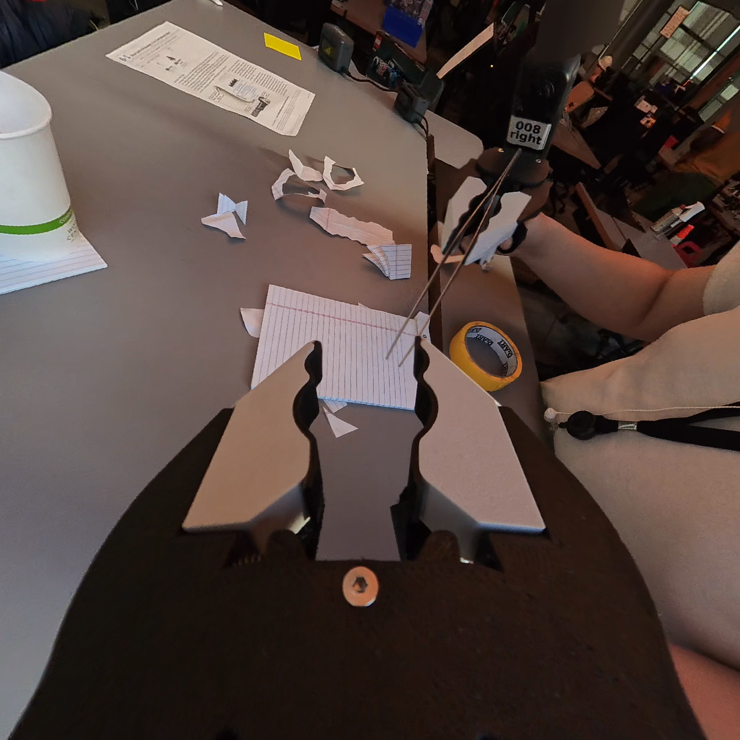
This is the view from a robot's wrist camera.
Q: distance between the white paper cup at (28, 180) and the white lined notepad at (340, 352) in m?
Answer: 0.27 metres
Q: distance between the yellow tape roll at (486, 356) and point (644, 589) in m?
Answer: 0.40 metres
Q: distance between the grey table at (140, 320) and the printed sheet at (212, 76) in m?
Answer: 0.53 metres
